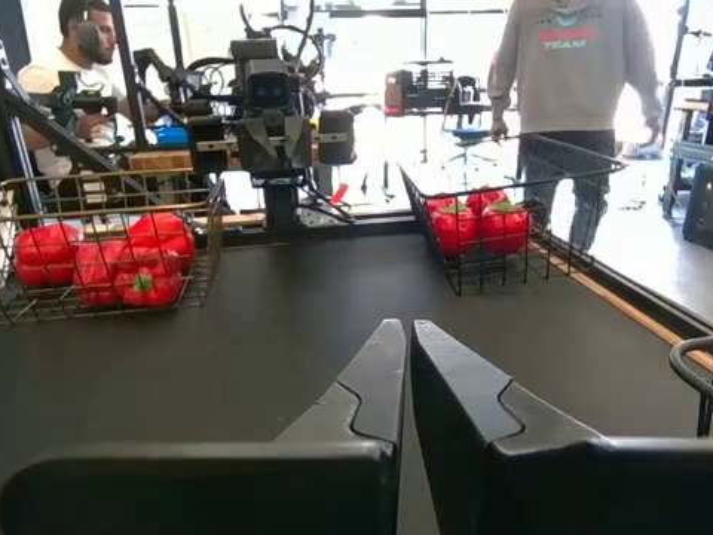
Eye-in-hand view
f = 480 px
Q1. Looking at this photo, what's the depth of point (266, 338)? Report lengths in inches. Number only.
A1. 17.6

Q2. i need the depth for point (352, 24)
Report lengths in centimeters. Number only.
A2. 315.1

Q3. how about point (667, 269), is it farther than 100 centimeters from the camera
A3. yes

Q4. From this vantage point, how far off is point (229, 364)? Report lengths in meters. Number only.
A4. 0.411

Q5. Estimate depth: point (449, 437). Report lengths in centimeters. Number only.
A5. 7.5

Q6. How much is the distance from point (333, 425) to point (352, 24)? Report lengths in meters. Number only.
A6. 3.483

